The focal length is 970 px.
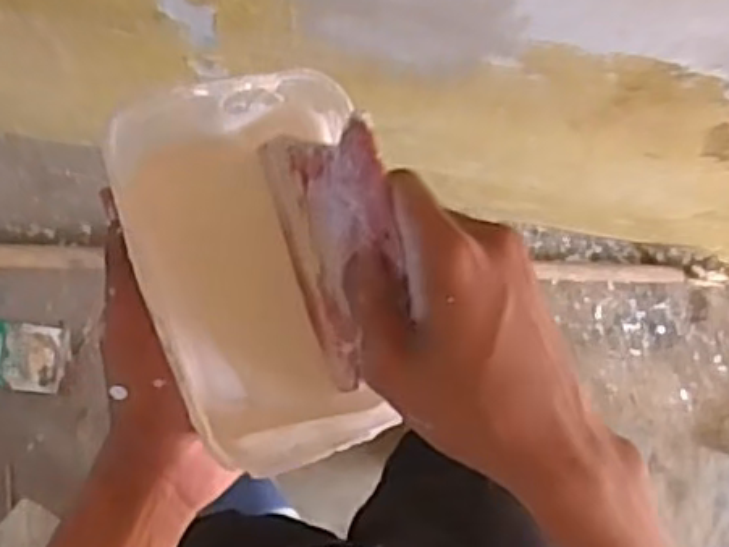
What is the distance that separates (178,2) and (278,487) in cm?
79.0

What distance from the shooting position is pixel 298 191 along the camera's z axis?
44.2 cm

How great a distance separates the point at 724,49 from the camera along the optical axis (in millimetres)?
680

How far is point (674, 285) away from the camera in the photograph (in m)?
1.455

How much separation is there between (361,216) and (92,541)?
183mm

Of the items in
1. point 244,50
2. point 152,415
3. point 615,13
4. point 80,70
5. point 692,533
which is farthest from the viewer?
point 692,533

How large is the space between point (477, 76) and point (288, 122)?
38.1 cm

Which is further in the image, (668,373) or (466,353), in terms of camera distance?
(668,373)

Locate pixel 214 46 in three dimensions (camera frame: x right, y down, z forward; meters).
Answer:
(-0.128, -0.194, 0.831)

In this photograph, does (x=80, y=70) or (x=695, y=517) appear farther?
(x=695, y=517)

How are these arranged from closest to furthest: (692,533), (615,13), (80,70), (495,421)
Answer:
1. (495,421)
2. (615,13)
3. (80,70)
4. (692,533)

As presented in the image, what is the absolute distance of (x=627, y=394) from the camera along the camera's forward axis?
4.757 feet

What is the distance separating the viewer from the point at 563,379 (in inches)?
14.26

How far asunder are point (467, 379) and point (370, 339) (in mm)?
41

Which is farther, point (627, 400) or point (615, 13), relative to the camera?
point (627, 400)

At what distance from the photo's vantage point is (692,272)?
1.448 meters

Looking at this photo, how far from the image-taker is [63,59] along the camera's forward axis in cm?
93.5

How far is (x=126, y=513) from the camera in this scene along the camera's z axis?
430 millimetres

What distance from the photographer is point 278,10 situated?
735mm

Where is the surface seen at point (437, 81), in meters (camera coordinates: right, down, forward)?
(0.065, -0.171, 0.858)

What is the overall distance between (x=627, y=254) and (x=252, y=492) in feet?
2.164

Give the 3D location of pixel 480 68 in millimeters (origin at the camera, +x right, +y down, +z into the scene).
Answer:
(97, -171, 802)

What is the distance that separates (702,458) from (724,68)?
2.862ft
